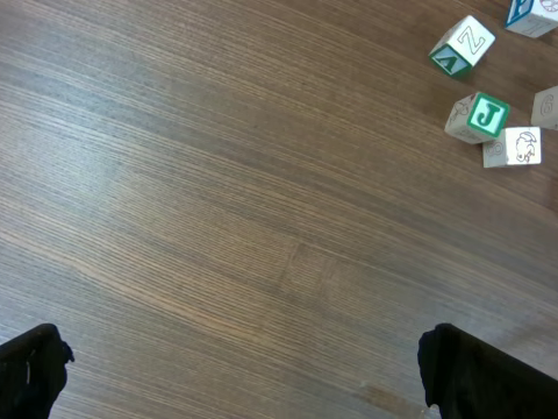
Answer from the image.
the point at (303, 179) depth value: 32.8 cm
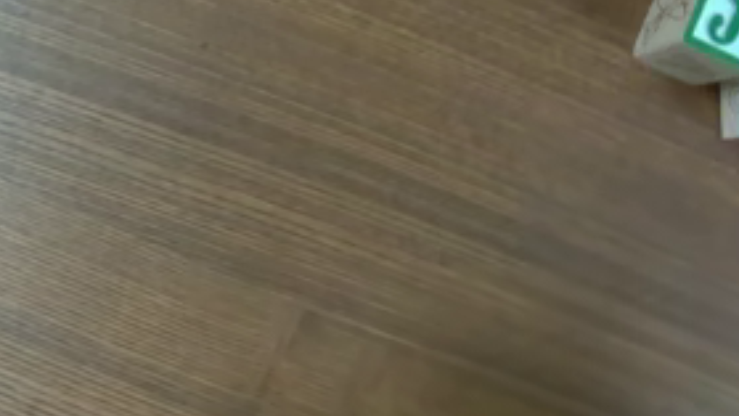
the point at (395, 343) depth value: 33.6 cm
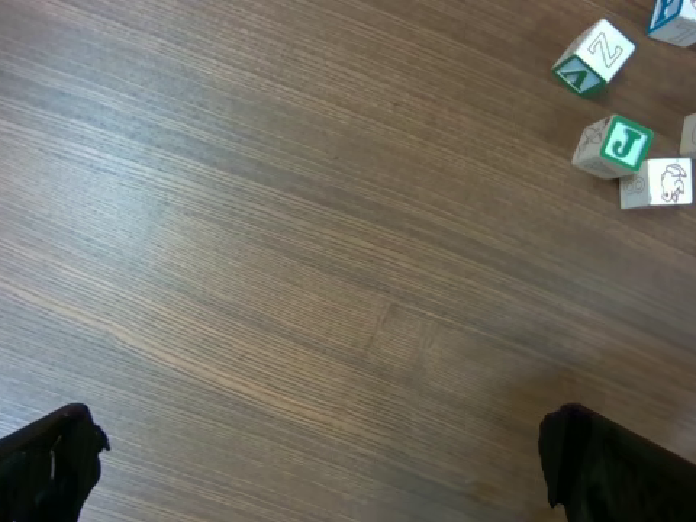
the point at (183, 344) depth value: 30.9 cm
